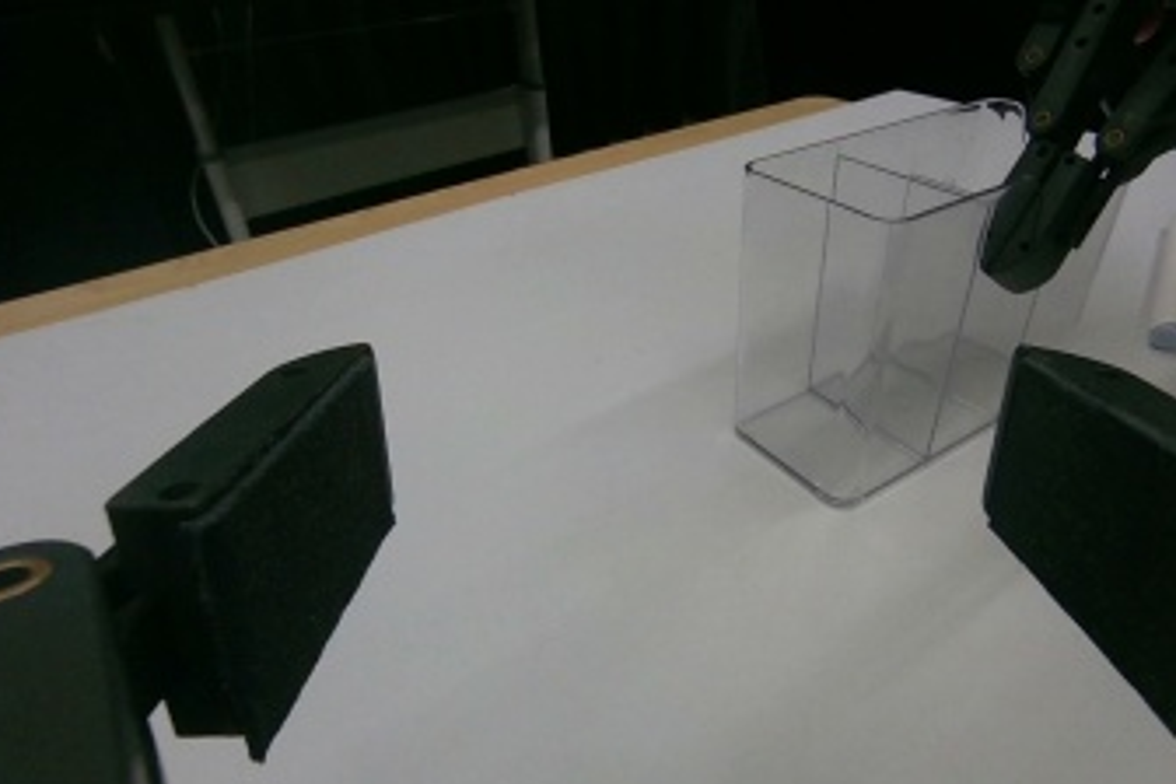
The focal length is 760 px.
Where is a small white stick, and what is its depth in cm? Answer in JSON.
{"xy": [1170, 278], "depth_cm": 36.1}
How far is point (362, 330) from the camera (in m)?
0.374
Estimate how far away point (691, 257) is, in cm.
43.0
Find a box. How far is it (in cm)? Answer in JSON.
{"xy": [873, 316], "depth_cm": 22.5}
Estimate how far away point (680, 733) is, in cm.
19.7
